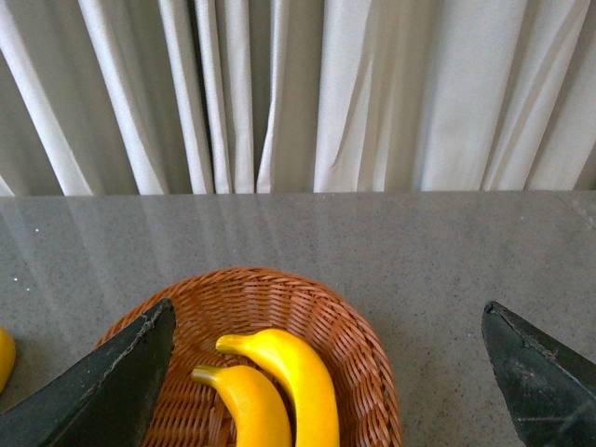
Lateral offset, tool tip to the brown wicker basket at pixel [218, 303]? Tell me briefly.
=> I'd say 88 mm to the left.
Give me the in-plane correction for aiming the gripper at the banana at pixel [277, 351]. Tell me briefly.
=> 25 mm to the left and 176 mm down.
